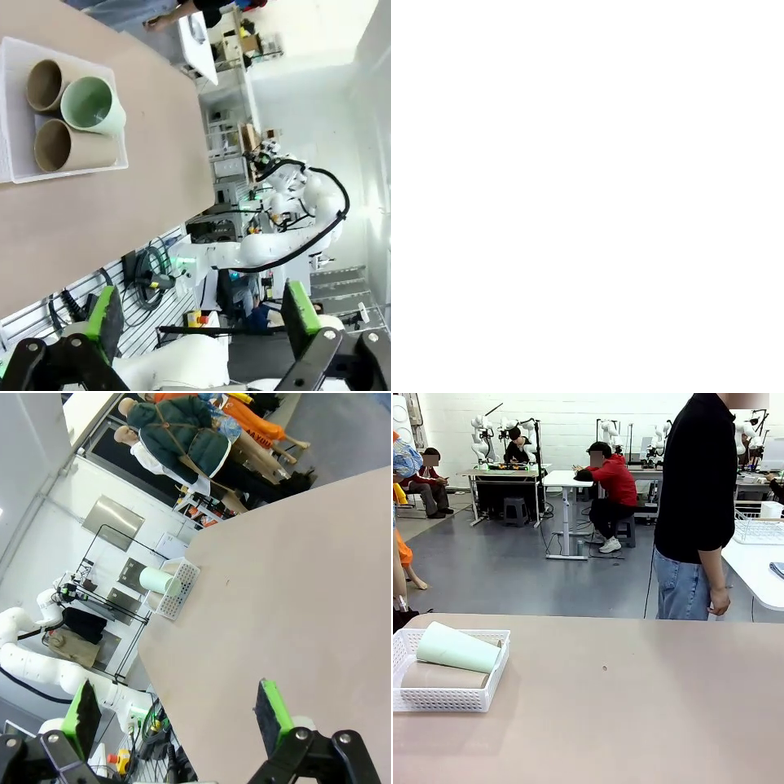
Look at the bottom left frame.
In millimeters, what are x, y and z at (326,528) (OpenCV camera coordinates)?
(228, -104, 475)

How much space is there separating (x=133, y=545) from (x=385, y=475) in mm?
3941

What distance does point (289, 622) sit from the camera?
452 mm

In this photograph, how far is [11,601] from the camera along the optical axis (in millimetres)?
3587

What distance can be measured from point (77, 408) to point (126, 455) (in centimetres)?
104.5

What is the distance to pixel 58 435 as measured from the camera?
2.885 meters

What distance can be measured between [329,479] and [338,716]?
221.5cm

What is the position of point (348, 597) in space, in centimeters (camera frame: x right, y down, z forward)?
(20.6, 1.1, 36.3)

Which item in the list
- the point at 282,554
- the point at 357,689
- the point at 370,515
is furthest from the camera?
the point at 282,554

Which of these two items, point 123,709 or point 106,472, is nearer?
point 123,709

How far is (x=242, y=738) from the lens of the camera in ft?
1.316

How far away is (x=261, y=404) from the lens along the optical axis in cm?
402.1

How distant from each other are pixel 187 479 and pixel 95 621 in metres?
2.540

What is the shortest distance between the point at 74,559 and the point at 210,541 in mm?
3320

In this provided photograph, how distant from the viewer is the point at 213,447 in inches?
76.02

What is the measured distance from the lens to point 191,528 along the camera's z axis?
439.1cm

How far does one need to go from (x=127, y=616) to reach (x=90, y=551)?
1081mm

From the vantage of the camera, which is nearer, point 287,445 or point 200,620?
point 200,620

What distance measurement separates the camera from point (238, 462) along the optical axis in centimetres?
231.2

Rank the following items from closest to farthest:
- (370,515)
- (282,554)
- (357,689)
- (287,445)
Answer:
(357,689) → (370,515) → (282,554) → (287,445)

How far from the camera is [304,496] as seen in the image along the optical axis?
59.0 centimetres

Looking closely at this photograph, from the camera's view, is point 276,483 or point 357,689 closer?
point 357,689

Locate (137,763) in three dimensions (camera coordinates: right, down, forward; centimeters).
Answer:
(-20.4, 65.1, 94.8)
